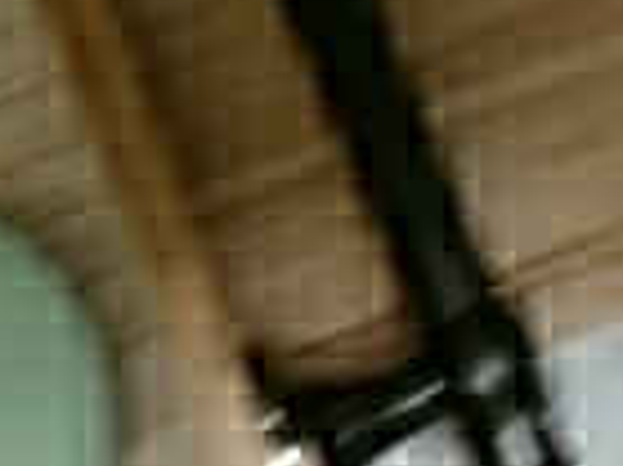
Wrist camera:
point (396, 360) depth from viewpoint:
39 centimetres
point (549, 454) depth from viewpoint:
32 centimetres
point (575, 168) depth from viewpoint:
39 centimetres
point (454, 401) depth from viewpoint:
32 centimetres
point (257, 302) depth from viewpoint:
39 centimetres
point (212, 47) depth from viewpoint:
40 centimetres
